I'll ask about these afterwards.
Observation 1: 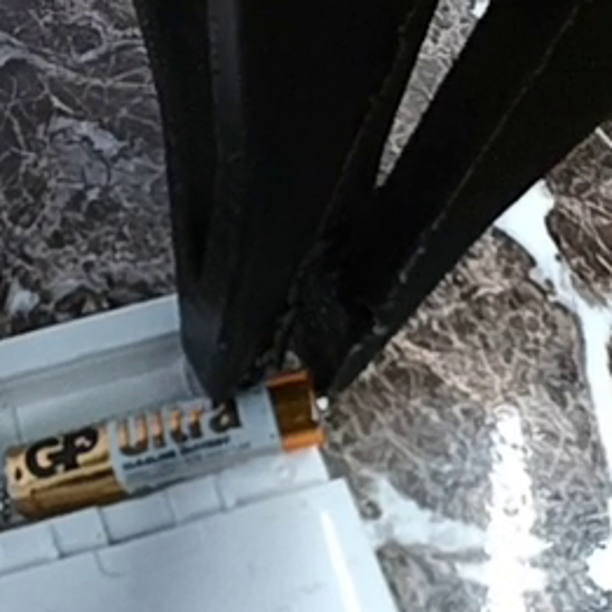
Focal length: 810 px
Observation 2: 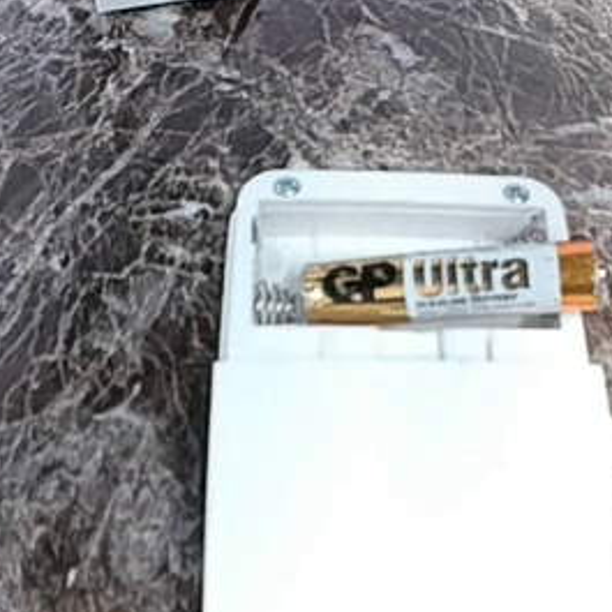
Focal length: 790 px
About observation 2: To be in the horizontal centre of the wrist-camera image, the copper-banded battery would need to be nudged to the left.
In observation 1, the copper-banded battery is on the left.
